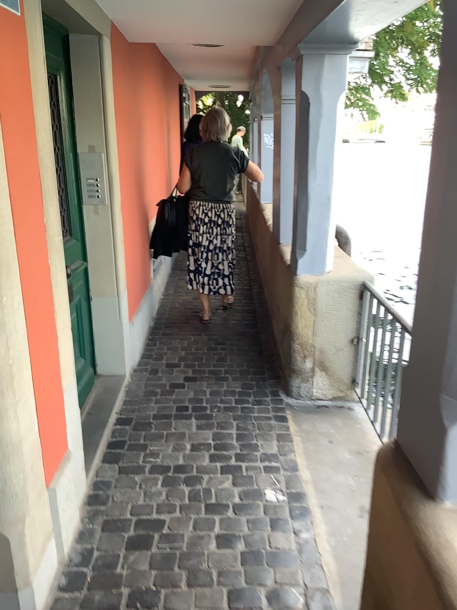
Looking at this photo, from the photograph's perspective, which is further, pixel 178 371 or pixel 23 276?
pixel 178 371

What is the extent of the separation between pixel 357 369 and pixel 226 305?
1.77 meters

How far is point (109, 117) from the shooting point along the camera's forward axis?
2816mm

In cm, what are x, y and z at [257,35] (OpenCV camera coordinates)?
(18, -157, 303)

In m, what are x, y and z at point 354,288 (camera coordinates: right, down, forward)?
(0.70, -0.05, 2.80)

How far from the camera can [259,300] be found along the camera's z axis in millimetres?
4203

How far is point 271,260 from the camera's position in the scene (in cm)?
413

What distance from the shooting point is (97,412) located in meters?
2.75

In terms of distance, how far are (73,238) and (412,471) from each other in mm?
2230

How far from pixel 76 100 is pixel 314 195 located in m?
1.32

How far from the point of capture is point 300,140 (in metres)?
2.61

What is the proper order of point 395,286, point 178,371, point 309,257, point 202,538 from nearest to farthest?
point 202,538 < point 395,286 < point 309,257 < point 178,371

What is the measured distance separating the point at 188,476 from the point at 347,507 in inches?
27.9

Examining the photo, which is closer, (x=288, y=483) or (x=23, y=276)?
(x=23, y=276)

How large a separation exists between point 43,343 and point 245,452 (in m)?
1.23

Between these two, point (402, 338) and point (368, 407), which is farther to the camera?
point (368, 407)

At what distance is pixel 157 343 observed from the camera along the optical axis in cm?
370

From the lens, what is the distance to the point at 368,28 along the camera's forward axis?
2033 millimetres

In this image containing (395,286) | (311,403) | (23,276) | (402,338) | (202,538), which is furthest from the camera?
(311,403)

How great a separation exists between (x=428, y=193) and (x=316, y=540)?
148 cm

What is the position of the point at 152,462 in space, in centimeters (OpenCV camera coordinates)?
(-35, 77, 239)

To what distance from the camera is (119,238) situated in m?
3.03

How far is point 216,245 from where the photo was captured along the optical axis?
3975 millimetres
